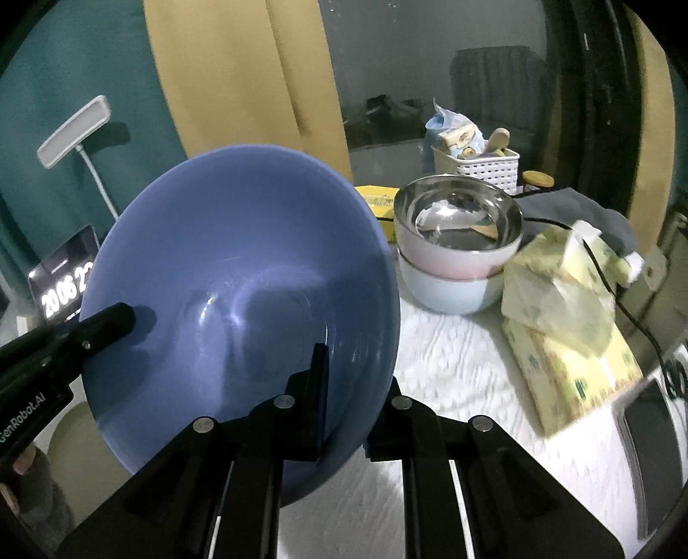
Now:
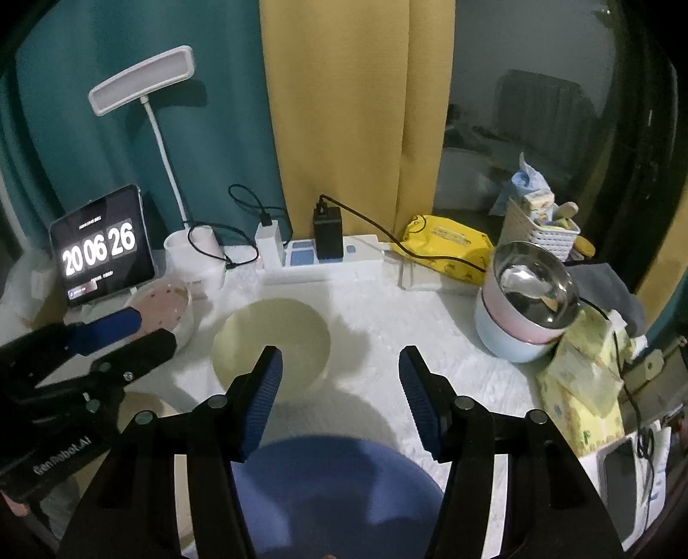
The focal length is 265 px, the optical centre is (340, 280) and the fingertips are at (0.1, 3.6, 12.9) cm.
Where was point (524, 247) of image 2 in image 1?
[432, 181]
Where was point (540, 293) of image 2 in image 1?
[470, 223]
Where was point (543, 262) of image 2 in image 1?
[461, 188]
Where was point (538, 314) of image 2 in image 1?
[468, 243]
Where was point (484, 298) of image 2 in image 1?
[399, 247]
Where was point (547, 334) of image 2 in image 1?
[483, 262]
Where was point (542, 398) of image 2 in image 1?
[512, 351]
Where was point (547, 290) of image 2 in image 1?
[480, 219]
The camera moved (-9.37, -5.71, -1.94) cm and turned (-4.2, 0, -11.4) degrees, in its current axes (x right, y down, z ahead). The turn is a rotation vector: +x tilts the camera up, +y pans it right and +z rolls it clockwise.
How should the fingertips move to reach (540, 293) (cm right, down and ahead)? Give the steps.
Same point in image 1: (470, 223)
Lens distortion: too large to triangulate
Depth ≈ 23.7 cm
Right of the camera ≈ 22.7 cm
Down from the camera ≈ 1.5 cm
From the fingertips = (right, down, depth) - fingertips = (22.7, 1.5, 23.7) - (0.1, 3.6, 12.9) = (22.6, -2.1, 10.8) cm
If I closed now, would that point be between the fingertips? no
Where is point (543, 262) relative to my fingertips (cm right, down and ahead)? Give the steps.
Same point in image 1: (461, 188)
Lens distortion: large, but it has little effect on this depth
Corrected for the turn = (461, 188) rotated by (4.2, 0, 11.4) degrees = (482, 193)
Shift in y = 193 - 262 = -69 px
Pixels from centre = 193 - 280 = -87 px
Depth = (focal length · move down - pixels from centre · move ahead) / shift = (265 · (-5.71) - (-87) · (-1.94)) / (-69) = (-1513.15 - 168.78) / (-69) = -1681.93 / (-69) = 24.4 cm
Right of the camera ≈ 23.8 cm
Down from the camera ≈ -2.2 cm
From the fingertips = (right, down, depth) - fingertips = (23.8, -2.2, 24.4) - (0.1, 3.6, 12.9) = (23.7, -5.8, 11.5) cm
If I closed now, would that point be between the fingertips? no
